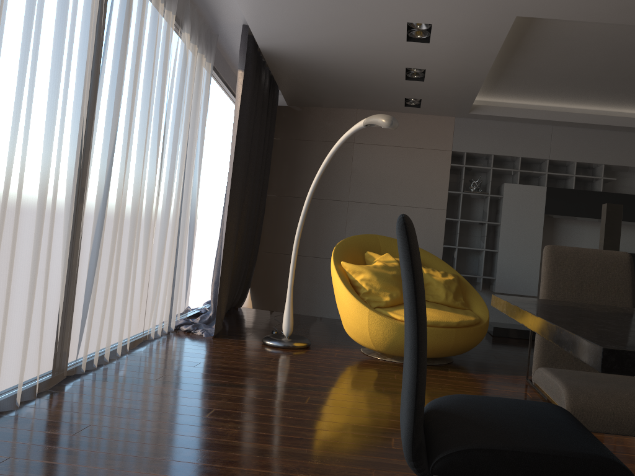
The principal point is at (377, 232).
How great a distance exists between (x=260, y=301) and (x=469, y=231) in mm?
2693

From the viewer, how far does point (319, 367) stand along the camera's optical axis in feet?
12.6

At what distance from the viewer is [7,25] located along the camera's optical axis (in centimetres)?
220

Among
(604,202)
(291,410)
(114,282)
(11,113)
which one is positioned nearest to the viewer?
(11,113)

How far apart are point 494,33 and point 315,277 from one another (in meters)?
3.59

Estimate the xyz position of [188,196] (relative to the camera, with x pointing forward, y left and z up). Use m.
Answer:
(4.65, 1.61, 0.31)

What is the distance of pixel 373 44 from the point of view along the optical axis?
4364 millimetres

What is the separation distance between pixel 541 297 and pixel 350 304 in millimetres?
2073

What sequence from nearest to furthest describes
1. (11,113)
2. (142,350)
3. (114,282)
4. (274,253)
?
(11,113)
(114,282)
(142,350)
(274,253)

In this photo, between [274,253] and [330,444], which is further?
[274,253]

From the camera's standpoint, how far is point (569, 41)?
440cm

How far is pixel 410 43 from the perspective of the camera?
4.28 metres

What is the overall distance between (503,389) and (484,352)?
137 cm

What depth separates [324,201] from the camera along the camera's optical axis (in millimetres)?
6502

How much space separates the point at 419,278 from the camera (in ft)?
3.94

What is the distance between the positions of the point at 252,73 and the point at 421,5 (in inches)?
78.1

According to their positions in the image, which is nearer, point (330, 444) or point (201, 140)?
point (330, 444)

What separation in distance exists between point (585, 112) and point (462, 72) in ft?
7.10

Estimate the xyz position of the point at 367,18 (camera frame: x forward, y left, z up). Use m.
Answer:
(3.88, 0.07, 1.52)

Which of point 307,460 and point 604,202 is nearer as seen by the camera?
point 307,460

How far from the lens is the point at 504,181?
6.73 meters

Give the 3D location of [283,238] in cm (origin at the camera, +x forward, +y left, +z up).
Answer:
(659, 114, -8)

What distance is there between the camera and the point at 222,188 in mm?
6294
